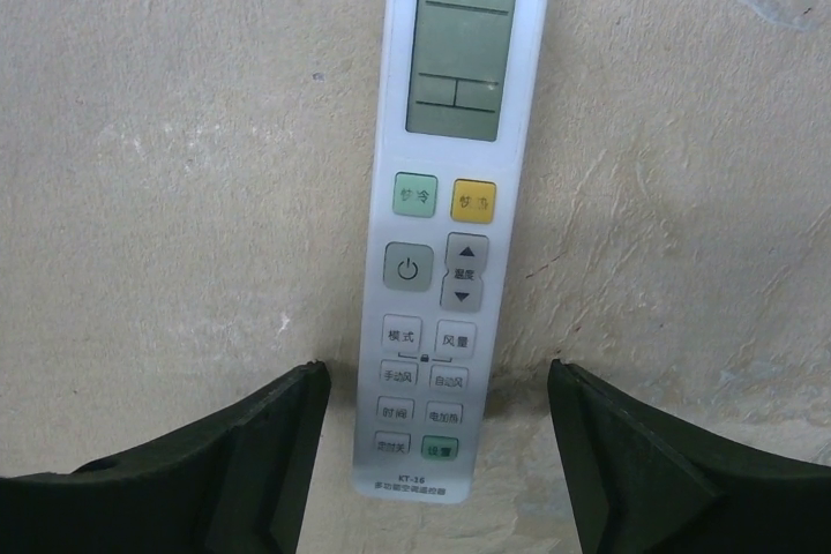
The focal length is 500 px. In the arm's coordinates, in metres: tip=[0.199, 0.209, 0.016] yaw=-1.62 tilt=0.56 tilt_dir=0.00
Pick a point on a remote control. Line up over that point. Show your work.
Remote control: pixel (455, 231)
Where the gripper would land: (437, 372)
Error right in the image: about 0.005 m
Error up in the image: about 0.044 m
Image right, in the arm's axes = (cos(yaw), sin(yaw)) = (cos(-1.62), sin(-1.62)) = (-0.049, -0.999)
Image up, in the arm's axes = (-sin(yaw), cos(yaw)) = (0.999, -0.049)
Move = error right * image right + error up * image up = 0.005 * (-0.049, -0.999) + 0.044 * (0.999, -0.049) = (0.044, -0.007) m
Target = tip + move = (0.199, 0.209) + (0.044, -0.007) = (0.243, 0.202) m
Length of the move = sqrt(0.044^2 + (-0.007)^2) = 0.045 m
Lined up to begin with (within 0.02 m)? 0.045 >= 0.02, so no
